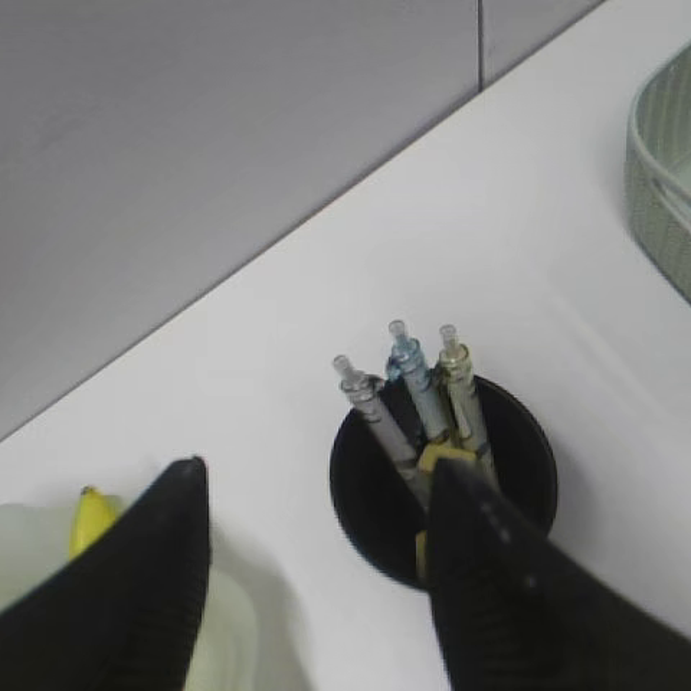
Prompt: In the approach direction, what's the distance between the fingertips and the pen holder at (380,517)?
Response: 12.4 cm

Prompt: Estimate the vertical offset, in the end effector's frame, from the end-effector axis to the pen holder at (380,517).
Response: down 9.0 cm

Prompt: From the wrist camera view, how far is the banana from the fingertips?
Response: 22.6 cm

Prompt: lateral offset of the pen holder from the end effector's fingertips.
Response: right 2.7 cm

